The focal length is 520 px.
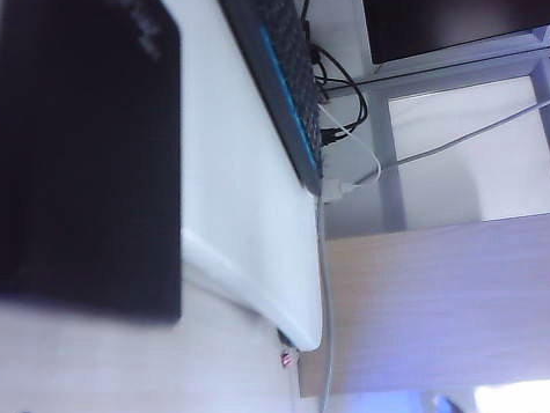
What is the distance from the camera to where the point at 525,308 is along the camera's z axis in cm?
62.4

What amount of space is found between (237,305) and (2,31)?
0.364 metres

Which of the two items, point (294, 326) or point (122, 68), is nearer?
point (122, 68)

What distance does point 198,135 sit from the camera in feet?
0.792

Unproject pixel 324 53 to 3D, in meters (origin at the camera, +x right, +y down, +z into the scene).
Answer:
(0.077, -0.237, 0.813)

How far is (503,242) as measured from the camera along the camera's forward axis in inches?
25.79

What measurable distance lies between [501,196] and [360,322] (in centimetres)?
32.4

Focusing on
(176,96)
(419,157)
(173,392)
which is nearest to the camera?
(176,96)

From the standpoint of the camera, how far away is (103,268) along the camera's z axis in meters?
0.129

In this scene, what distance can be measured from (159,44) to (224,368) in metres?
0.286

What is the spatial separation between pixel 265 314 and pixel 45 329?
19.0 cm

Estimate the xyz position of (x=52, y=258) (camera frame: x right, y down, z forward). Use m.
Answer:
(-0.046, 0.011, 0.110)

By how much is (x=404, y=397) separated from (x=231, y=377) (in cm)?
38.6

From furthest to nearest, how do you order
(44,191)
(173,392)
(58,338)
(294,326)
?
(294,326) → (173,392) → (58,338) → (44,191)

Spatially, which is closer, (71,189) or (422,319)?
(71,189)

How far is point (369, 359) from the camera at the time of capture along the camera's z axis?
0.641 m

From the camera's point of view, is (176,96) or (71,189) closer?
(71,189)

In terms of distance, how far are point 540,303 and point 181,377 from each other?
1.559 feet

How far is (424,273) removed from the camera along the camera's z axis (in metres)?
0.662

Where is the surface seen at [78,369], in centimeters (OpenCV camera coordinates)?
(-8.5, 7.0, 22.9)

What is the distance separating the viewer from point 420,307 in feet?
2.128

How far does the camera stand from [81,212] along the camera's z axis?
123 millimetres

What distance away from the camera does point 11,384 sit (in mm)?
190
